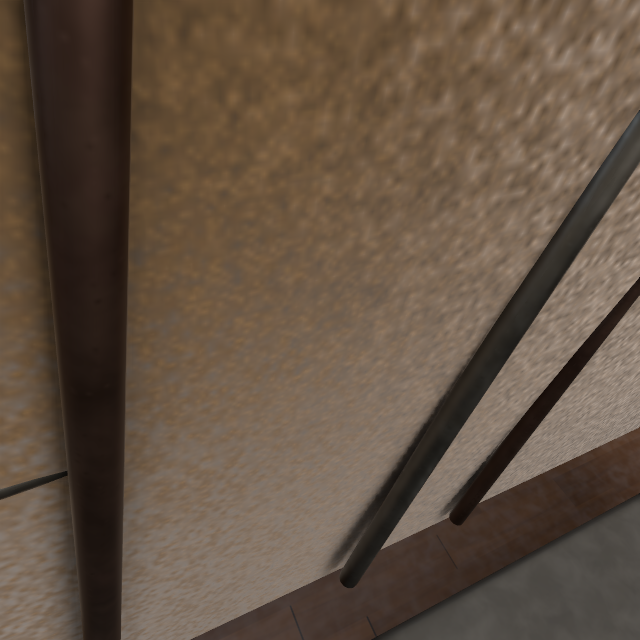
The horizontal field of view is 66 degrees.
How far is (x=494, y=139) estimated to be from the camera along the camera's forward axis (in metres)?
0.285

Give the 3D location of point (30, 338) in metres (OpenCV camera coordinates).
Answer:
(-0.141, 0.009, 0.241)

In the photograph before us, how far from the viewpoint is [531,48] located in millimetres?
252

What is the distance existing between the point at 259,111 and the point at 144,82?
0.158ft

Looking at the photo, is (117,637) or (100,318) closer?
(100,318)

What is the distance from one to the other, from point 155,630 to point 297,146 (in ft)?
2.015

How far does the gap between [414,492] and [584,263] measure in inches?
11.98

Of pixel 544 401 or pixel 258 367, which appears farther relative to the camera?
pixel 544 401

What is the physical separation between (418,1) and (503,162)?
121 millimetres

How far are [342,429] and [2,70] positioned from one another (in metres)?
0.362

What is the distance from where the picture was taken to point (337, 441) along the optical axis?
463mm

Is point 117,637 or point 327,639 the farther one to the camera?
point 327,639

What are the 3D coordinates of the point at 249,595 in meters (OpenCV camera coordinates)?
(-0.094, 0.369, 0.664)

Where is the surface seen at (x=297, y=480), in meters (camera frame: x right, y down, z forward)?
(-0.022, 0.156, 0.483)

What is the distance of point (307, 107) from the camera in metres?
0.221

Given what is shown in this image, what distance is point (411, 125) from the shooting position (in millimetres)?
253

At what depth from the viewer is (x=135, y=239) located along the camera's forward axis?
0.229 metres

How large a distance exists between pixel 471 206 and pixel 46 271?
24.4 cm

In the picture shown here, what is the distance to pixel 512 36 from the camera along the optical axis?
0.243 m

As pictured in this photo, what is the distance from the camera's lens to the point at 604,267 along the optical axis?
457 millimetres

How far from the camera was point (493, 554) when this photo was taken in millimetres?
1535

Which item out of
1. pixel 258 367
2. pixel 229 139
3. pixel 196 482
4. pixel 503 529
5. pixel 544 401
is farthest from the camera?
pixel 503 529

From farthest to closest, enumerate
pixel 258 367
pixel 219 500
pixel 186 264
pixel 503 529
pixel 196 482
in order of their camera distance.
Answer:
pixel 503 529, pixel 219 500, pixel 196 482, pixel 258 367, pixel 186 264
